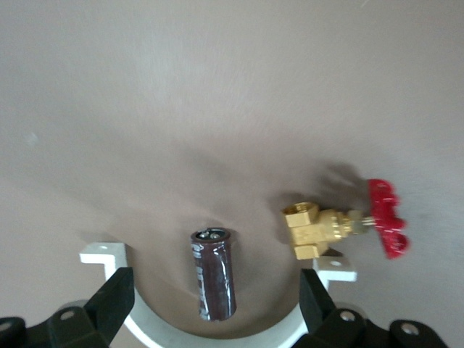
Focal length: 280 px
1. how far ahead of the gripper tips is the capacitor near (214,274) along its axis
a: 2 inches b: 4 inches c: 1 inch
c: 1 inch
